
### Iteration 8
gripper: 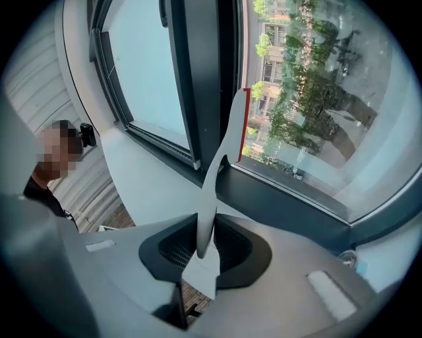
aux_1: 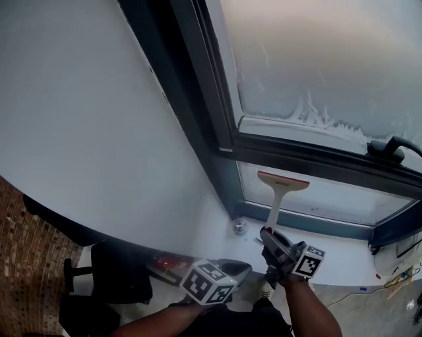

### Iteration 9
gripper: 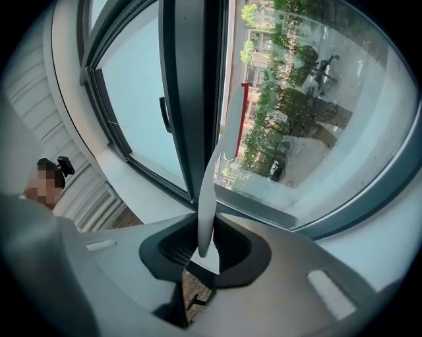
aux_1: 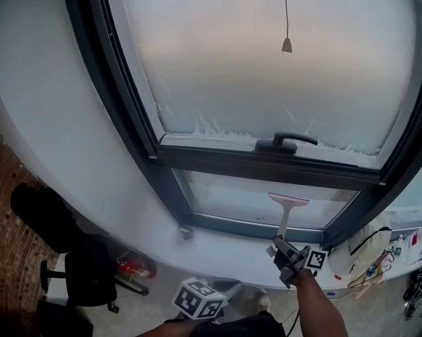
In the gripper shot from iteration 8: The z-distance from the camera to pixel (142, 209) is 31 centimeters.
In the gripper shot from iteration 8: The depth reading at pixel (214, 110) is 19 centimeters.
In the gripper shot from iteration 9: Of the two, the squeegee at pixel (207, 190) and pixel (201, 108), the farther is pixel (201, 108).
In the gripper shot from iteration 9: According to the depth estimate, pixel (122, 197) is 61 centimeters from the camera.
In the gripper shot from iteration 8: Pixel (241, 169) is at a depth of 36 centimeters.
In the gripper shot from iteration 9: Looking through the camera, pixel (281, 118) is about 21 centimeters away.
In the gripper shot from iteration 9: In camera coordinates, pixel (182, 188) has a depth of 62 centimeters.
